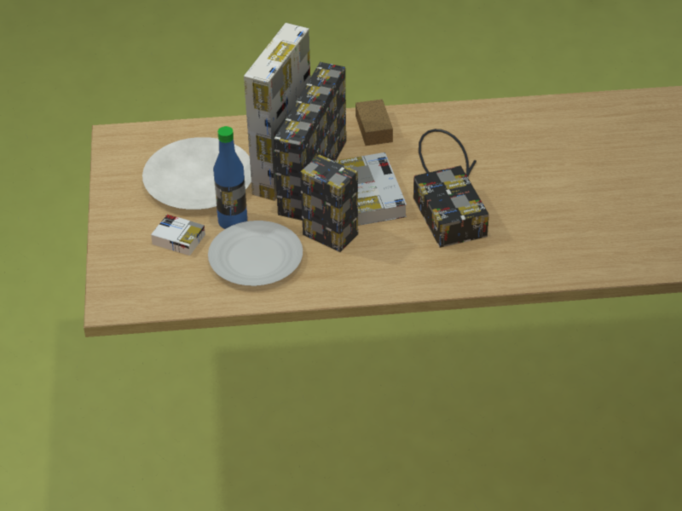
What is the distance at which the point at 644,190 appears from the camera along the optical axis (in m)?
3.128

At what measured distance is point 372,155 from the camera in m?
3.168

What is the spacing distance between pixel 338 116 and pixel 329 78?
97mm

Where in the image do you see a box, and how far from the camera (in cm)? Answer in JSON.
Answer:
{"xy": [450, 206], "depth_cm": 300.5}

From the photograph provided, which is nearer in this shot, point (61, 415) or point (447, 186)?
point (447, 186)

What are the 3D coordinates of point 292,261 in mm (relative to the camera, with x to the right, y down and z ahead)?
(-94, 12, 2969)

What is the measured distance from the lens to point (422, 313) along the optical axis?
155.28 inches

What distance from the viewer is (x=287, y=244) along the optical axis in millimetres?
3009

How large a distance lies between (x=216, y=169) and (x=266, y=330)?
3.319ft

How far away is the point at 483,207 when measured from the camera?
300.2 centimetres

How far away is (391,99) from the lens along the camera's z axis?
460.2 centimetres

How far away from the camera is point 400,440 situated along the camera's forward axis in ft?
11.936

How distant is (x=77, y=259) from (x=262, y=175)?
3.866 ft

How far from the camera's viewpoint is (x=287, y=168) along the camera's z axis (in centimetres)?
298.9

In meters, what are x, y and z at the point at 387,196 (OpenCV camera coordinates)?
(0.094, -0.119, 3.074)

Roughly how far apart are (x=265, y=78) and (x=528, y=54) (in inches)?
78.87

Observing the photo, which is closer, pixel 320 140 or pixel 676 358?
pixel 320 140

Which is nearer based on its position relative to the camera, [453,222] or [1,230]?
[453,222]
